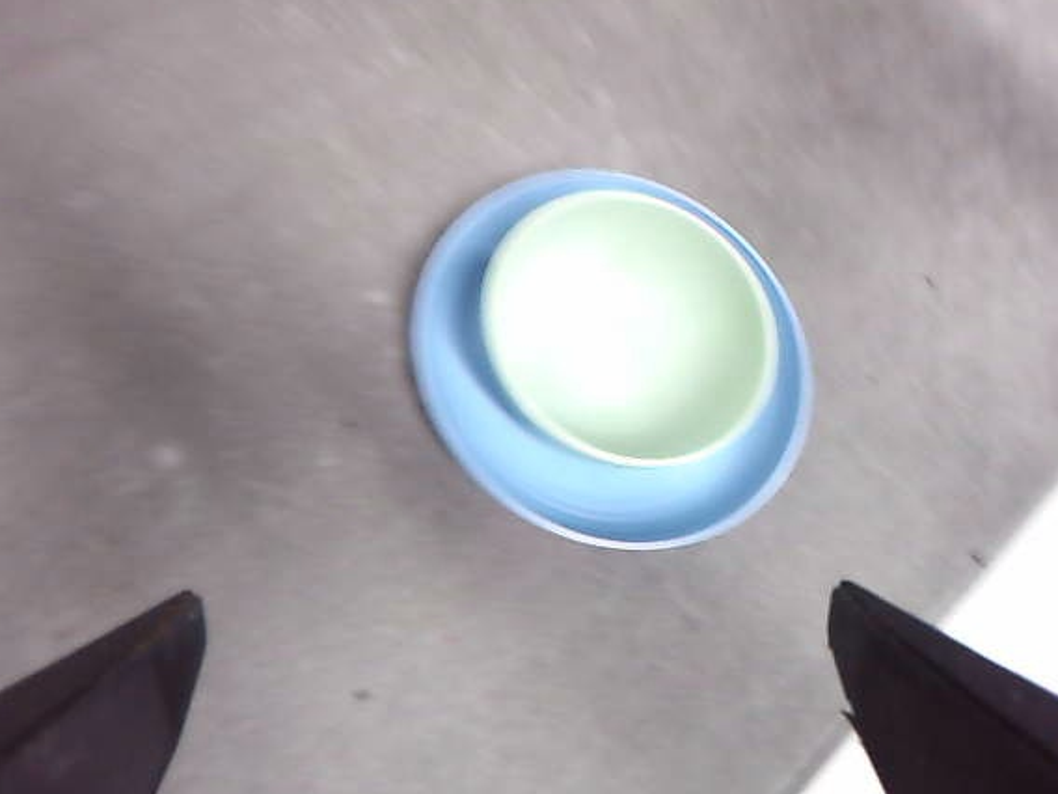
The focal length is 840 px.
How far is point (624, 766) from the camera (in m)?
0.37
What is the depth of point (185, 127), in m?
0.44
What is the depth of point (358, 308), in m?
0.43
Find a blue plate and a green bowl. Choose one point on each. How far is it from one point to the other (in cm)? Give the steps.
Blue plate: pixel (591, 500), depth ≈ 40.8 cm
Green bowl: pixel (628, 323), depth ≈ 45.3 cm
Difference in the image plane ≈ 9.3 cm
Depth difference = 45.3 - 40.8 = 4.5 cm
Straight-line distance = sqrt(difference in the image plane^2 + depth difference^2) = sqrt(9.3^2 + 4.5^2) = 10.3 cm
